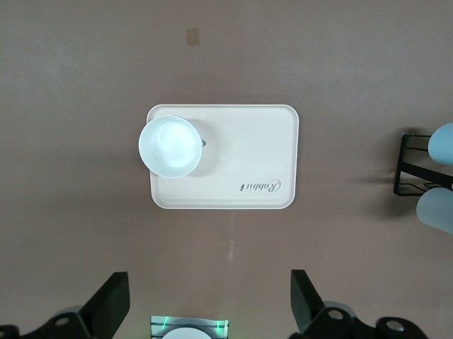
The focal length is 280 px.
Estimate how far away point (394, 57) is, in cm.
53.0
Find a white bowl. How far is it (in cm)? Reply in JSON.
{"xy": [170, 144], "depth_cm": 55.4}
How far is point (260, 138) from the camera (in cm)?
56.6
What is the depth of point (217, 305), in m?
0.660
